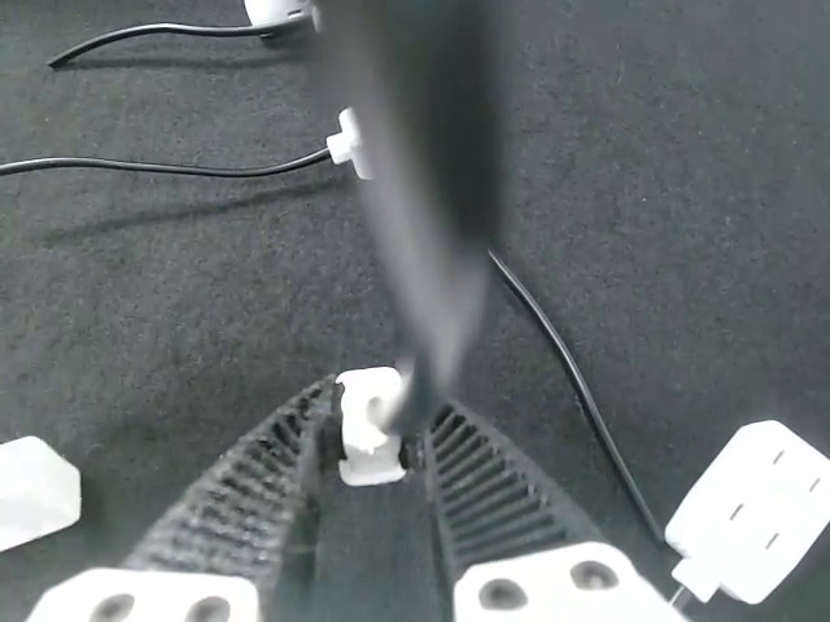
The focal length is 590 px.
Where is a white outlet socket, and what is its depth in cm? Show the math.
Pixel: (760, 506)
Edge pixels: (694, 592), (807, 443)
Span in pixels = √((807 − 694)² + (592 − 443)²) = 187 px
Actual span ≈ 5.5 cm
Distance from the camera = focal length × actual span / span in pixels = 590 × 5.5 / 187 = 17.4 cm
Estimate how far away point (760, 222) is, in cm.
22.8
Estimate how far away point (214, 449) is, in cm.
20.6
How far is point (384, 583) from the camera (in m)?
0.188
